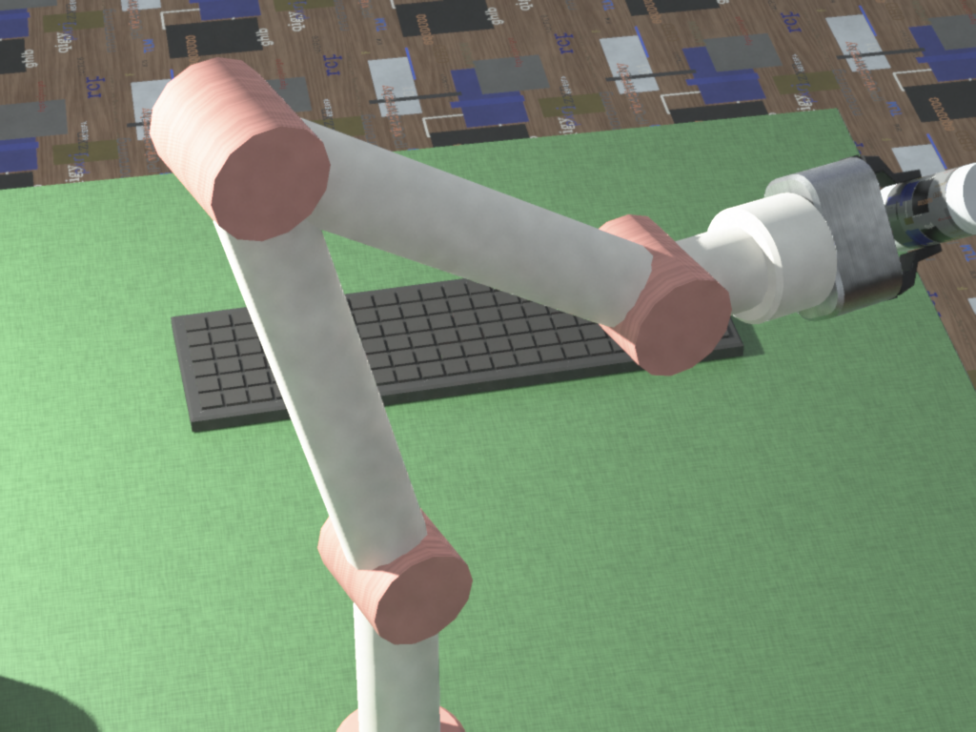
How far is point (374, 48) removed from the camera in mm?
4012

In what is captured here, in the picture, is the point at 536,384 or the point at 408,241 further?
the point at 536,384

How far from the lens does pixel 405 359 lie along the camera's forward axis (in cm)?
202.0

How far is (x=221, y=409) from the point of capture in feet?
6.493

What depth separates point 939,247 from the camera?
5.421 feet

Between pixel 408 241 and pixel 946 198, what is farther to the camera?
pixel 946 198

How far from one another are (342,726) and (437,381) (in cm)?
37.9

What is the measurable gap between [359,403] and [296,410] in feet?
0.116

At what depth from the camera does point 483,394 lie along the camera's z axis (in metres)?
2.014

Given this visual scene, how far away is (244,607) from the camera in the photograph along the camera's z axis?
1835 mm

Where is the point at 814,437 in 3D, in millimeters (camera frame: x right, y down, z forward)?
(247, 54, 1975)

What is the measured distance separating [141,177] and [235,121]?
37.28 inches

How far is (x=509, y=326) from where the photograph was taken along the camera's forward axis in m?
2.052

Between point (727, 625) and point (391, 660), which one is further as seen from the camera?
point (727, 625)

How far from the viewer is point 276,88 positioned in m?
3.926

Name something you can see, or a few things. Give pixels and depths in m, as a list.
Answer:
- bottle [932, 208]: 1.619 m

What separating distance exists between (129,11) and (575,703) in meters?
2.533

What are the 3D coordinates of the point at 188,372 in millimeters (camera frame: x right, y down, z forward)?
(-231, 5, 2013)
